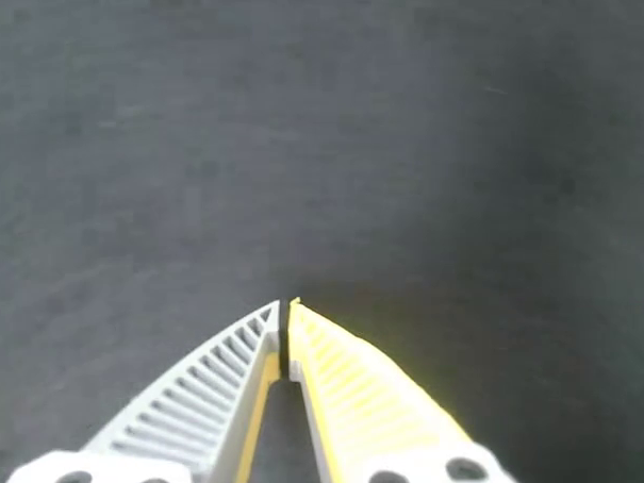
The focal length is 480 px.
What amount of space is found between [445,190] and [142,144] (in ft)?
0.286

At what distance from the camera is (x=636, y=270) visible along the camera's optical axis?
140mm

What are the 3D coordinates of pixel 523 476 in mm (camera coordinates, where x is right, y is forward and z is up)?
(55, 134, -64)

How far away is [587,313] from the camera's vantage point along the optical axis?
0.453ft

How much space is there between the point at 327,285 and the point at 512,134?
0.225ft

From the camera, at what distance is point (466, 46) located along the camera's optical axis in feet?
0.466

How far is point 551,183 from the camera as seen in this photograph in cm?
14.0

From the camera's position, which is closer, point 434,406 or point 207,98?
point 434,406

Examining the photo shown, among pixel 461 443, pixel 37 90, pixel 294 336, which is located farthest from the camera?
pixel 37 90

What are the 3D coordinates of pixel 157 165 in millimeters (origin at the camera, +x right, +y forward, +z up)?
(-47, 136, 21)

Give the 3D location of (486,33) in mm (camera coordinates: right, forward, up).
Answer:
(48, 143, 61)

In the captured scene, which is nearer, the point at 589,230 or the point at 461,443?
the point at 461,443

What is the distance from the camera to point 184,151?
136 mm

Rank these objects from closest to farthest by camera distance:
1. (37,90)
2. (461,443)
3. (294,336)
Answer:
1. (461,443)
2. (294,336)
3. (37,90)

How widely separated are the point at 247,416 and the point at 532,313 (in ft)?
0.281

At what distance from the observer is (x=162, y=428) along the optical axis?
84mm

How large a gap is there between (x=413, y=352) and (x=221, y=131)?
82 mm

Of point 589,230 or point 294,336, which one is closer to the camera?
point 294,336

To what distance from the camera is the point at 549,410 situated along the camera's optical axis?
0.136 metres

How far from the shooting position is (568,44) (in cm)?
14.3

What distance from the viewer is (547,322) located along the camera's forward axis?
0.451 ft

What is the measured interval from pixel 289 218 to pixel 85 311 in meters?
0.061

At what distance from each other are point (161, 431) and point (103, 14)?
0.390 feet
